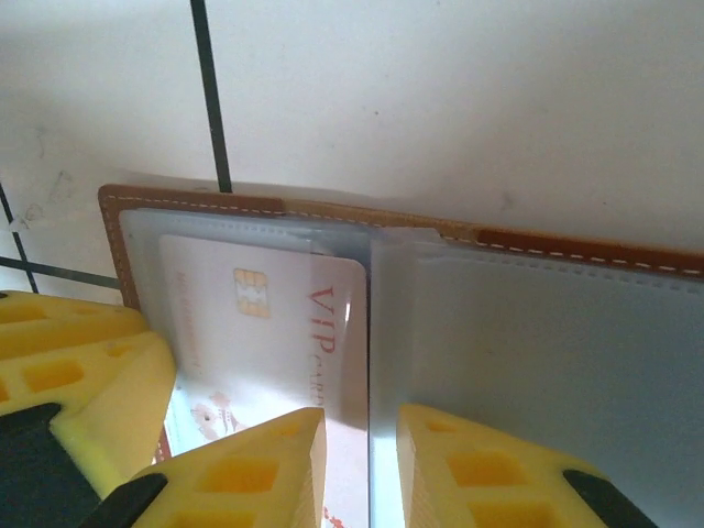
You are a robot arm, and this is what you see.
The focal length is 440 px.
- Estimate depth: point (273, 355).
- About 10.8 cm.
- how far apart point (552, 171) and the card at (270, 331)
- About 7.0 cm.
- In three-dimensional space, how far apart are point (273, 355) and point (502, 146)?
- About 7.1 cm.
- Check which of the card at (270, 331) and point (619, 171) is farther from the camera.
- The card at (270, 331).
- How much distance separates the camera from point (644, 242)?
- About 6.9 cm.
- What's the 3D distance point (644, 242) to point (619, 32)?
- About 3.2 cm.
